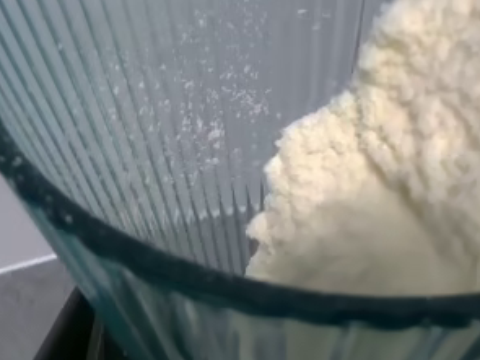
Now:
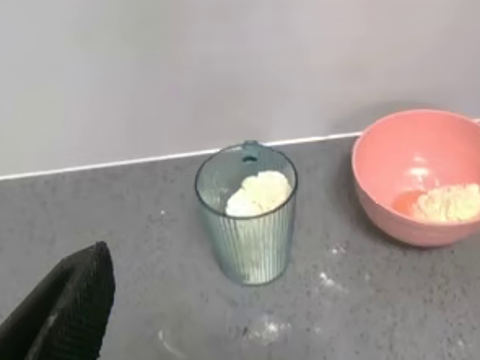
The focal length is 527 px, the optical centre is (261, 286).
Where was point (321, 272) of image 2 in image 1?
out of view
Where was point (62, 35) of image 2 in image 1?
out of view
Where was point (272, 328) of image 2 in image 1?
out of view
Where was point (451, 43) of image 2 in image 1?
out of view
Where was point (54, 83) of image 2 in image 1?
out of view
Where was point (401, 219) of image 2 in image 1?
out of view
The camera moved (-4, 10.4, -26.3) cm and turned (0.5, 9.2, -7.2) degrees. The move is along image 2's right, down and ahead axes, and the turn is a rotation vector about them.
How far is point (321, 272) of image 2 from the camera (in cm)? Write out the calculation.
Match in image 1: out of view, so can't triangulate
Estimated depth ≈ 50.6 cm
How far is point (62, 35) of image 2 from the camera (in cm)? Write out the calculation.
Match in image 1: out of view, so can't triangulate
Estimated depth ≈ 48.2 cm
